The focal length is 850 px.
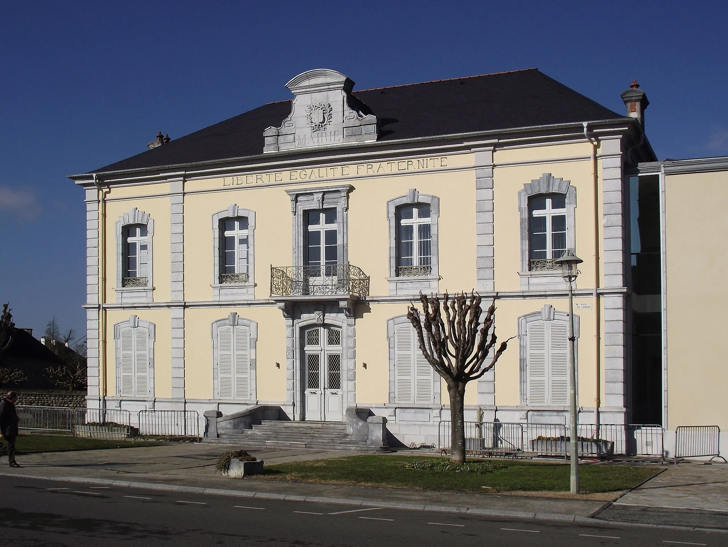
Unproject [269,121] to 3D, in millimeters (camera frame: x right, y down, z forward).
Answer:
(-3198, -5138, 28641)

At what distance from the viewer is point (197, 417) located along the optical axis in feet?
84.7

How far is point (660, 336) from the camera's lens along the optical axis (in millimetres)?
22453

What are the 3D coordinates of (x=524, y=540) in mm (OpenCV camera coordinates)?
(2041, 3405, 10773)

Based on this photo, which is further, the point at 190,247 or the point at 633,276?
the point at 190,247

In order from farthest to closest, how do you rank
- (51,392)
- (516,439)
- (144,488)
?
(51,392) → (516,439) → (144,488)

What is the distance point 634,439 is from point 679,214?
594cm

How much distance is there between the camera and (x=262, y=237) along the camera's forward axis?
26.2 metres

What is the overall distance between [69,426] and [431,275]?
517 inches

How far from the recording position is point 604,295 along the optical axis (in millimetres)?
21969

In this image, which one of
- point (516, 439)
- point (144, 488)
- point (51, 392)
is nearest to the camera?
point (144, 488)

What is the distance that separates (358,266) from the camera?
24.9 metres

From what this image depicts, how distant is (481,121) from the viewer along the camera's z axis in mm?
24125

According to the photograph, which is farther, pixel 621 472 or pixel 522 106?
pixel 522 106

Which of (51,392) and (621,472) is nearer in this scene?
(621,472)

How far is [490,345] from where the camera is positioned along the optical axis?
1803cm

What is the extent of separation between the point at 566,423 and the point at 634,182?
6.66 m

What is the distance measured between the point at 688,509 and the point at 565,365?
358 inches

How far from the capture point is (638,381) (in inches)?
898

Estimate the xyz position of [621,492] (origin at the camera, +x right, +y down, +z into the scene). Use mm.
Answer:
(4561, 3881, 14969)

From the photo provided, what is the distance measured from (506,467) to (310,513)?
21.2 ft

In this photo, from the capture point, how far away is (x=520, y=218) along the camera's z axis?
2303 centimetres

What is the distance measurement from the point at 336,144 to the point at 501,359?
7.91 metres
